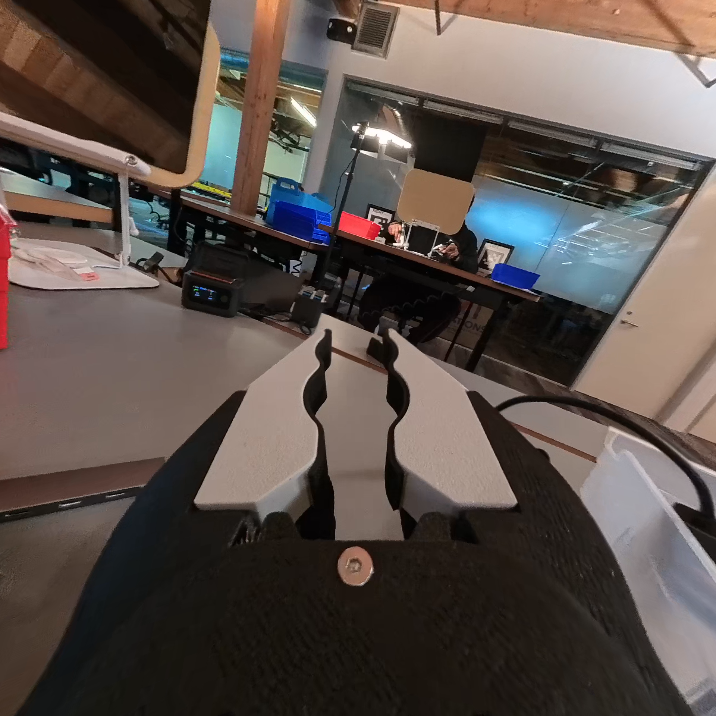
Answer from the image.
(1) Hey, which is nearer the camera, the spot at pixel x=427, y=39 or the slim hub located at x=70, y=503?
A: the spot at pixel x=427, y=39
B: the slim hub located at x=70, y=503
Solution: B
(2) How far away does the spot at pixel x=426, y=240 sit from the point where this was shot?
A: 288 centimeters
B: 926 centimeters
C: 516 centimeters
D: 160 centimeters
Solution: D
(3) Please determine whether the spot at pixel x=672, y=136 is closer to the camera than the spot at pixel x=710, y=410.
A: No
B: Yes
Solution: B
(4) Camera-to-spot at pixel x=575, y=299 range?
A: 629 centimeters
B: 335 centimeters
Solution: B
